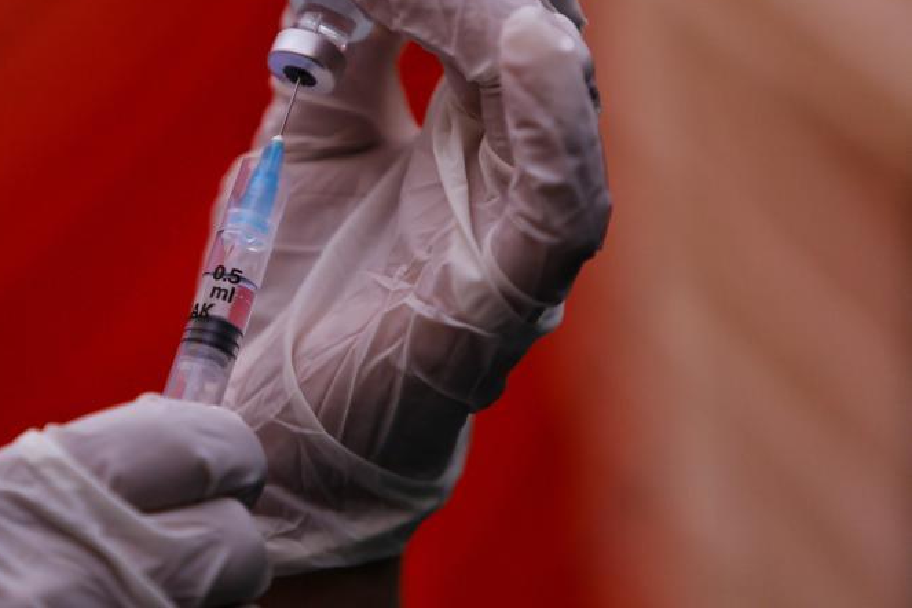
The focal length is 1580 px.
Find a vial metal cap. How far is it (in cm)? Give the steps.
Location: (306, 59)
Edges: (271, 44), (340, 74)
Apparent span = sqrt((340 - 271)^2 + (74 - 44)^2) = 75 px
True span ≈ 1.4 cm
Distance = focal length * true span / apparent span = 1580 * 1.4 / 75 = 29.5 cm
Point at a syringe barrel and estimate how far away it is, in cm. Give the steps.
Location: (224, 296)
Edges: (191, 400), (268, 150)
Apparent span = sqrt((268 - 191)^2 + (400 - 150)^2) = 262 px
True span ≈ 4.8 cm
Distance = focal length * true span / apparent span = 1580 * 4.8 / 262 = 28.9 cm
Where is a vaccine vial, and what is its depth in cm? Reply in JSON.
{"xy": [317, 32], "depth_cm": 30.0}
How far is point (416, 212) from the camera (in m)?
0.31
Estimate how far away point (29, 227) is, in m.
0.42
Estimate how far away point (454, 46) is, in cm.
29.2
